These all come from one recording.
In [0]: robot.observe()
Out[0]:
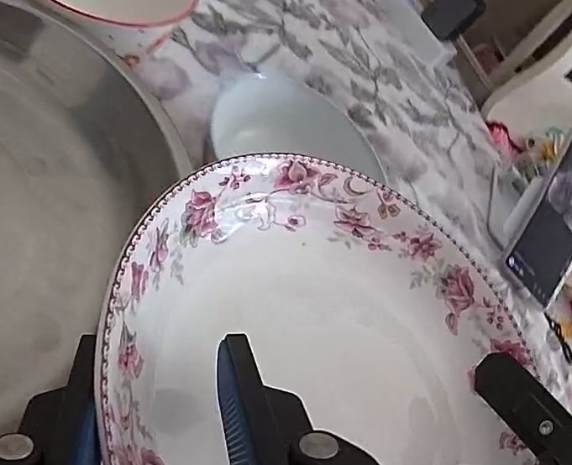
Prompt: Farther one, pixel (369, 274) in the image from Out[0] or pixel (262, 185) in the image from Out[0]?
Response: pixel (369, 274) in the image from Out[0]

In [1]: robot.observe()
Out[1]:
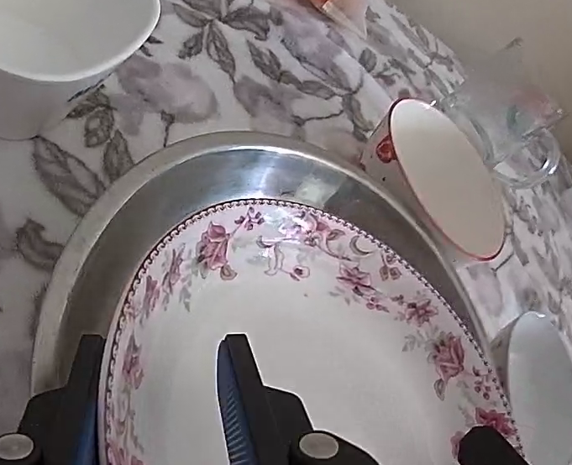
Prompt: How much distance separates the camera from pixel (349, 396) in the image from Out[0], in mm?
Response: 172

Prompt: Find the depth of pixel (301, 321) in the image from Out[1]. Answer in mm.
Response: 190

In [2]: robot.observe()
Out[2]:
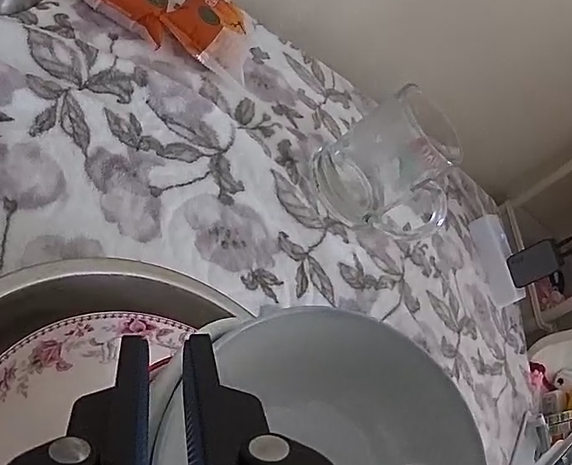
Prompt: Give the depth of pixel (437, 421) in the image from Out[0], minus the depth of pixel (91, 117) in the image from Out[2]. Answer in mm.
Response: -129

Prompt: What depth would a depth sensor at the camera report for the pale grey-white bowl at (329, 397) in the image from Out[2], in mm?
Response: 165

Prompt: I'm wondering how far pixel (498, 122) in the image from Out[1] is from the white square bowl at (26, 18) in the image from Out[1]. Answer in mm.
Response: 363

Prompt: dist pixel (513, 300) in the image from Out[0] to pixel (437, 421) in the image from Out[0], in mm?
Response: 271

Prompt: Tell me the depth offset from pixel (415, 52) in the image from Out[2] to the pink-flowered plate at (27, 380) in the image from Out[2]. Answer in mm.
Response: -423

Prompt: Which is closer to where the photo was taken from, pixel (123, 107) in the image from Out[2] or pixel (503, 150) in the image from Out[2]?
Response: pixel (123, 107) in the image from Out[2]

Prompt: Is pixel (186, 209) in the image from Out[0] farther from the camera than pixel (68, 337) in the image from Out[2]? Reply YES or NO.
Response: NO

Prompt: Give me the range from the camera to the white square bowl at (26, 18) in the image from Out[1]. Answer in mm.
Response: 239

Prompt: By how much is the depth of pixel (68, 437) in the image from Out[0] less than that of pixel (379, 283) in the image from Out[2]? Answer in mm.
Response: 366

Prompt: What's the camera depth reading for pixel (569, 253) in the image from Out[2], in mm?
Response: 564

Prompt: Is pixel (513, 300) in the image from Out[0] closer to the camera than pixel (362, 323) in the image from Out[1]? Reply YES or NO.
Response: NO

